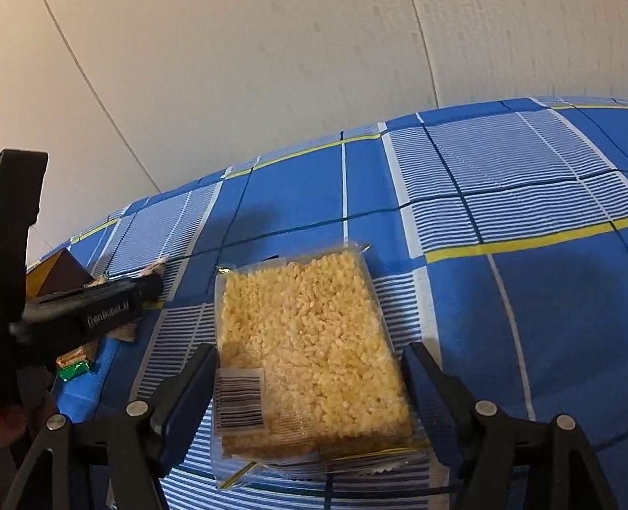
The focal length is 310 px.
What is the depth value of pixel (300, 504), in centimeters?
8.8 centimeters

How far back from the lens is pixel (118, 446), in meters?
0.051 meters

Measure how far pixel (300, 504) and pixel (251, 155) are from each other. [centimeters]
35.7 centimeters

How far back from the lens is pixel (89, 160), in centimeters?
35.8 centimeters

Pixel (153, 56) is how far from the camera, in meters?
0.261 meters

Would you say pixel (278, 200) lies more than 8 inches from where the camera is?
yes

